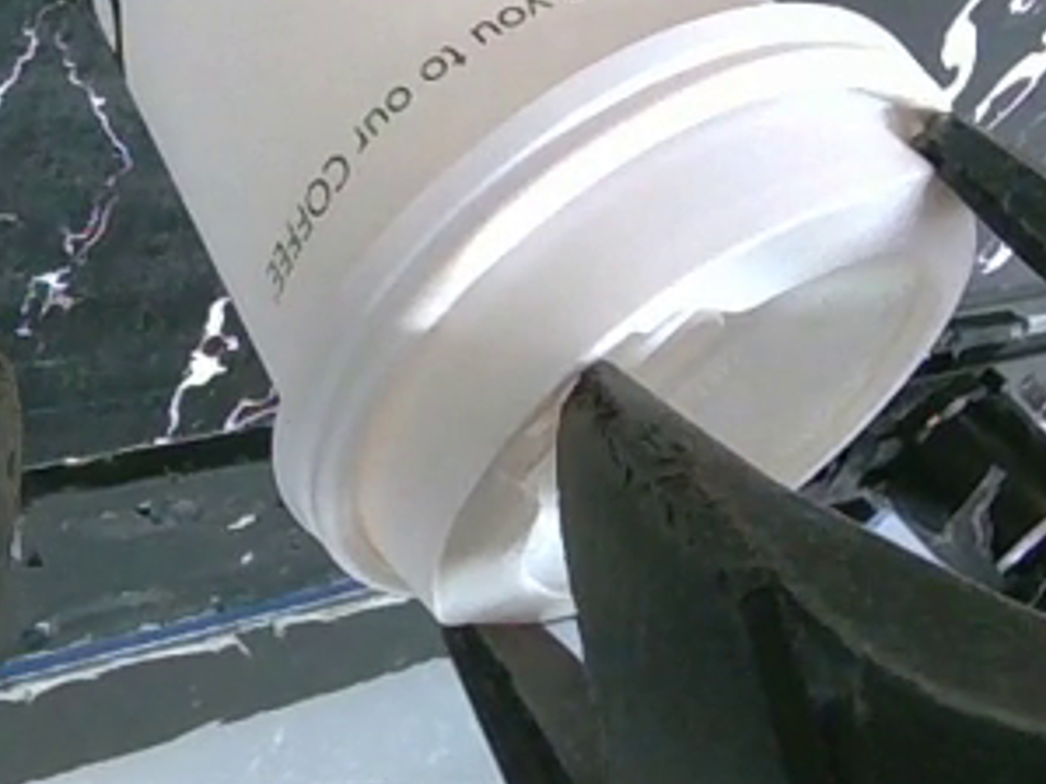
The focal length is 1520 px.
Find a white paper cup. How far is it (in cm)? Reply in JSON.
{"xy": [543, 155], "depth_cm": 14.2}
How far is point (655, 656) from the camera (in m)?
0.104
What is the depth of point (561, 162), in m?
0.142
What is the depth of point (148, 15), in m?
0.194
